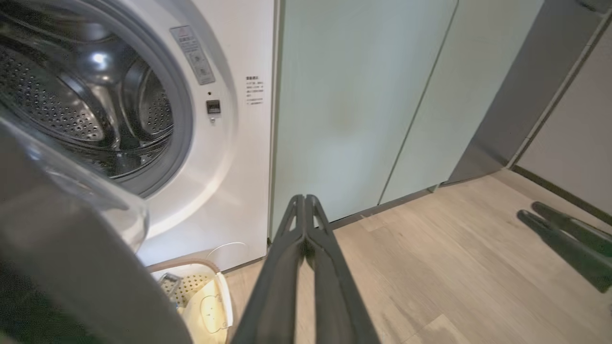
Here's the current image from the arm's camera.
What depth would a depth sensor at the camera report for the surface at x=227, y=298? Measure in millimeters. Just the number.
444
Which object has the greater depth, the surface at x=207, y=63 or the surface at x=329, y=74?
surface at x=329, y=74
Compute the depth of the surface at x=308, y=169 in camera coordinates. Measure in millimeters. Just the number.
556
